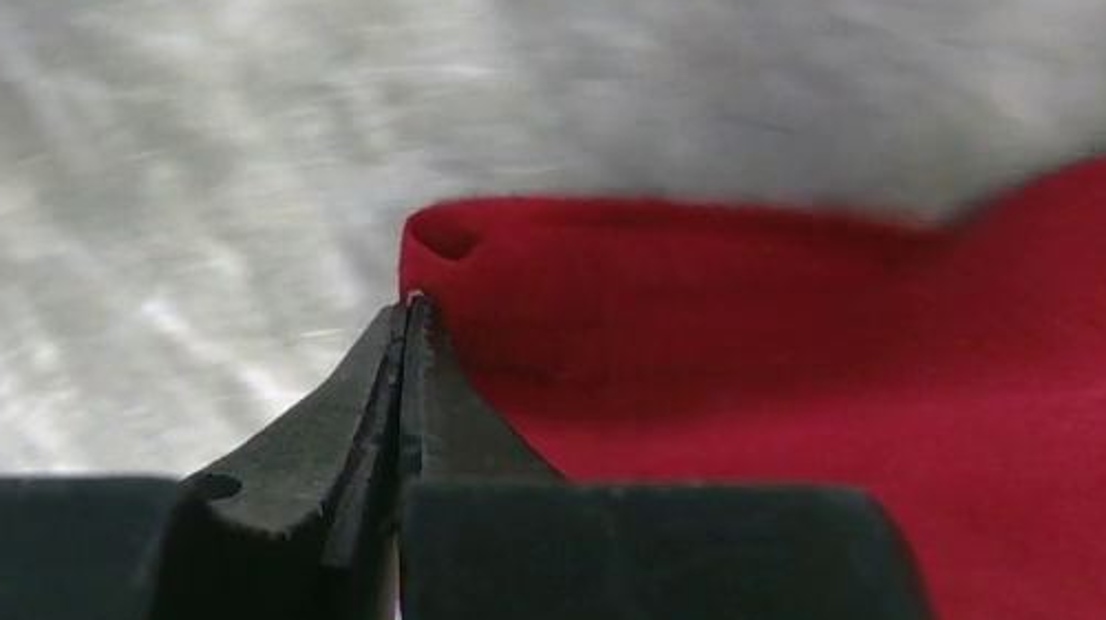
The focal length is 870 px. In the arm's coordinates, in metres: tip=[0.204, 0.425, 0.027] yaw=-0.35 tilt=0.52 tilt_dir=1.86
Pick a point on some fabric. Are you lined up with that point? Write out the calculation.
Fabric: pixel (937, 367)
Where the gripper would land: (428, 299)
Error right in the picture ≈ 0.080 m
Error up in the picture ≈ 0.008 m (measured parallel to the ground, though from here the point appears below the landing spot)
Picture right, in the arm's axes = (cos(yaw), sin(yaw)) = (cos(-0.35), sin(-0.35)) = (0.939, -0.343)
Picture up, in the arm's axes = (-sin(yaw), cos(yaw)) = (0.343, 0.939)
Move = error right * picture right + error up * picture up = 0.080 * (0.939, -0.343) + 0.008 * (0.343, 0.939) = (0.078, -0.020) m
Target = tip + move = (0.204, 0.425) + (0.078, -0.020) = (0.282, 0.405) m
Distance to move = sqrt(0.078^2 + (-0.020)^2) = 0.081 m
Lined up (within 0.02 m)? 0.081 >= 0.02, so no
